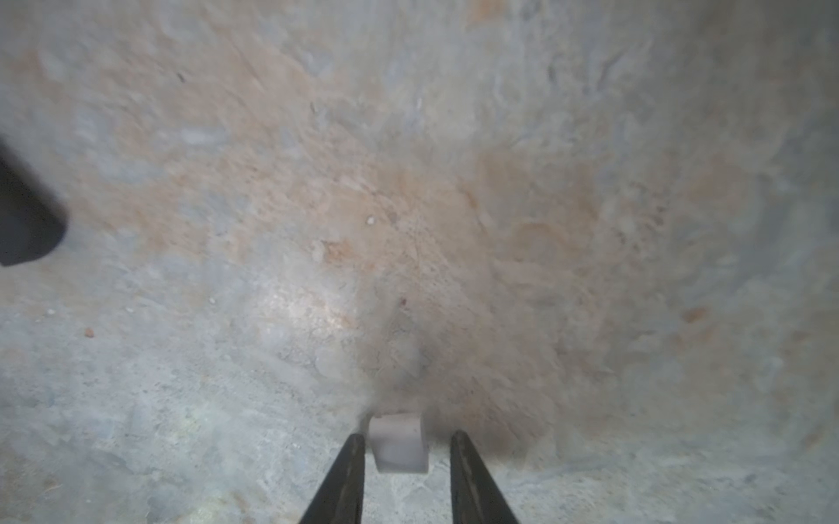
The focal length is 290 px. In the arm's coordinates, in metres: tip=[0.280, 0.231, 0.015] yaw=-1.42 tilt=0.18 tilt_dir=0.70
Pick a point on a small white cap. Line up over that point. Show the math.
Small white cap: at (399, 442)
Where the gripper would land: (409, 445)
Gap right in the picture ≈ -0.003 m
Gap up in the picture ≈ 0.003 m
Picture right, in the arm's axes = (cos(yaw), sin(yaw)) = (cos(-1.42), sin(-1.42)) = (0.150, -0.989)
Picture up, in the arm's axes = (-sin(yaw), cos(yaw)) = (0.989, 0.150)
Move = gap right · picture right + gap up · picture up = -0.003 · (0.150, -0.989) + 0.003 · (0.989, 0.150) = (0.003, 0.003) m
New position = tip + move = (0.280, 0.231) + (0.003, 0.003) = (0.283, 0.234) m
Distance to move = √(0.003² + 0.003²) = 0.004 m
Already lined up (within 0.02 m)? 0.004 < 0.02, so yes
